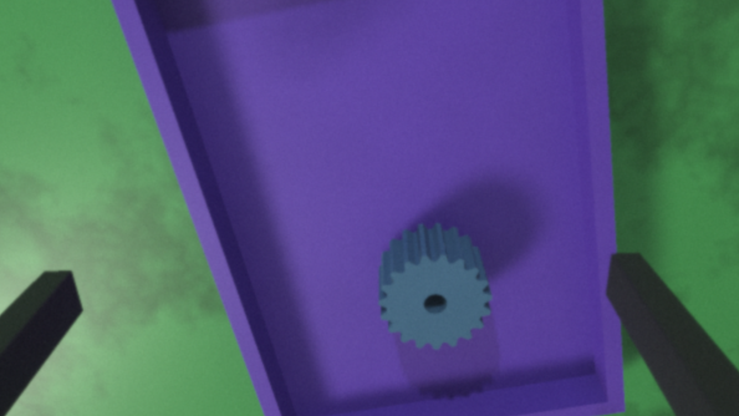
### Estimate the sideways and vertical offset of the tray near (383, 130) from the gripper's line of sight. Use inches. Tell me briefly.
0.3 inches to the right and 0.6 inches up.

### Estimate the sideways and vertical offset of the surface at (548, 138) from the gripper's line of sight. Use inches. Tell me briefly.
2.0 inches to the right and 0.5 inches up.

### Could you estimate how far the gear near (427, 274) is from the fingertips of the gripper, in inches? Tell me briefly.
Something like 1.6 inches.

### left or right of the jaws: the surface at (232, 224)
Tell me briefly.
Left, as far as I can tell.

